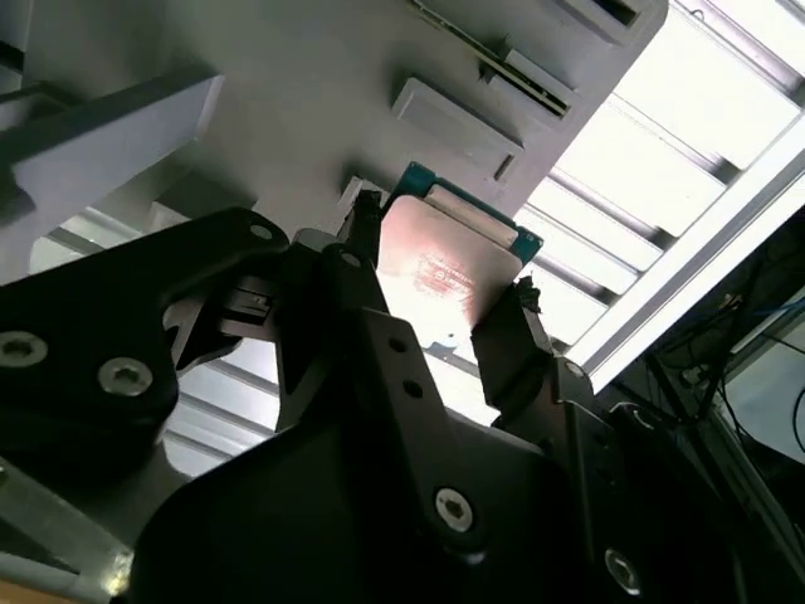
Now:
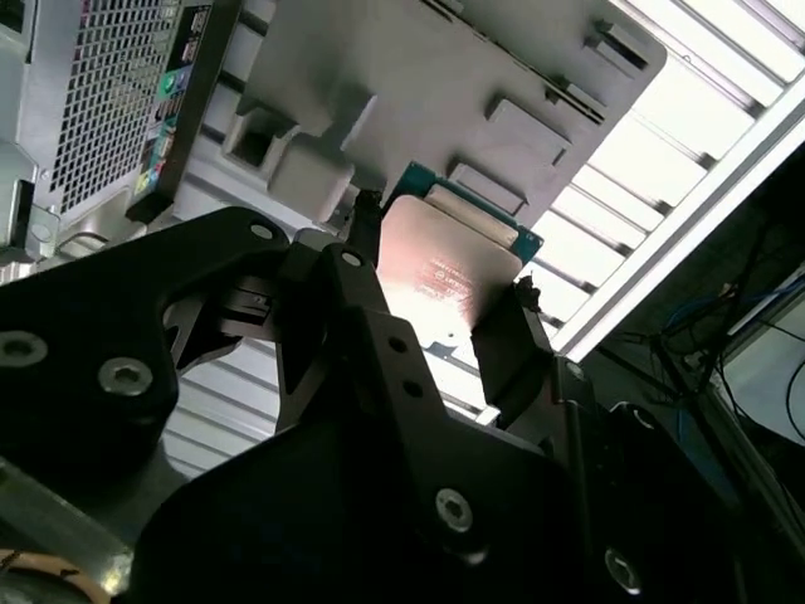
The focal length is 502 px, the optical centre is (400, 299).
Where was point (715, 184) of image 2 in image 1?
[737, 205]
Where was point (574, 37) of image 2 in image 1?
out of view
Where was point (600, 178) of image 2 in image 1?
[569, 196]
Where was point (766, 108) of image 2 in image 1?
out of view
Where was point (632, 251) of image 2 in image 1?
[617, 297]
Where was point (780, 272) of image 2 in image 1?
[788, 283]
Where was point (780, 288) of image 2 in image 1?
[789, 303]
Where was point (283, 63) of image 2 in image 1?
[74, 24]
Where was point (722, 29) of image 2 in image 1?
out of view
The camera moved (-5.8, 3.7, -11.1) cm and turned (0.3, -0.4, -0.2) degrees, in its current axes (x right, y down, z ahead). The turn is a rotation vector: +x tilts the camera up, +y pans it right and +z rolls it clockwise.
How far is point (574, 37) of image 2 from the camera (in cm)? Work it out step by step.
In image 1: out of view, so can't triangulate
Estimated depth ~ 29.5 cm
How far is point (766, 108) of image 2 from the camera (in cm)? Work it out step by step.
In image 1: out of view, so can't triangulate
Estimated depth ~ 31.8 cm
